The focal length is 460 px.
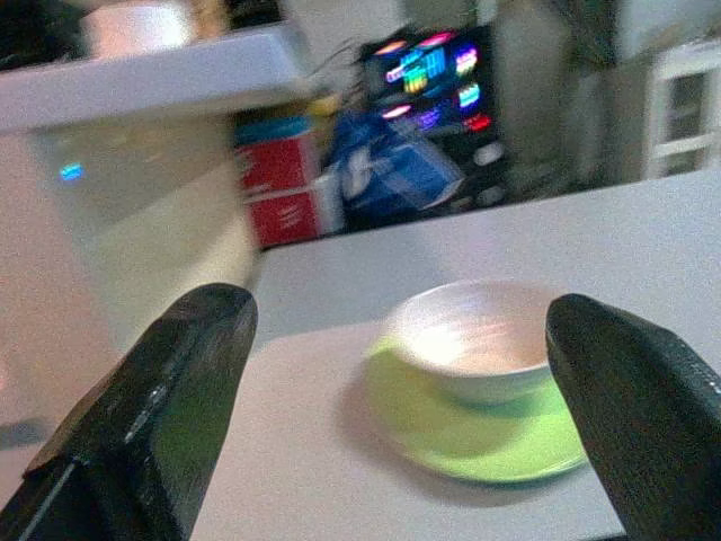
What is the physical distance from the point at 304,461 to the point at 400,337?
12.1 cm

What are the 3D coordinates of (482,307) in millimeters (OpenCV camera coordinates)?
(108, 35, 421)

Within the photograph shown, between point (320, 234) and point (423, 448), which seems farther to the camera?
point (320, 234)

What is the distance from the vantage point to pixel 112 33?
0.344 metres

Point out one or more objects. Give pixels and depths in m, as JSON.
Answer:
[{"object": "bowl", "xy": [484, 339], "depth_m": 0.409}]

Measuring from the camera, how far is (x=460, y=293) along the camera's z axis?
1.407 feet

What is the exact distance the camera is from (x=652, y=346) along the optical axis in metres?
0.073

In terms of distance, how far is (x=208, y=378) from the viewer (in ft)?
0.248

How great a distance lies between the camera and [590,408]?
0.085 metres

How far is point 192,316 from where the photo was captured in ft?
0.260

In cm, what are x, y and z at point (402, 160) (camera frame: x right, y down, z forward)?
(8.0, -22.9, 97.2)

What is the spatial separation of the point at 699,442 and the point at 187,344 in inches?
2.90

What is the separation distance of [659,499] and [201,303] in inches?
3.18

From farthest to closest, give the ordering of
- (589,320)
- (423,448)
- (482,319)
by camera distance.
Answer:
(482,319) > (423,448) > (589,320)

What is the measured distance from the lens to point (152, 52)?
0.320 metres

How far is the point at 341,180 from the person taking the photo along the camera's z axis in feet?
3.105

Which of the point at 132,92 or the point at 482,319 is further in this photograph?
the point at 482,319

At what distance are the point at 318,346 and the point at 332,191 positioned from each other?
1.624ft
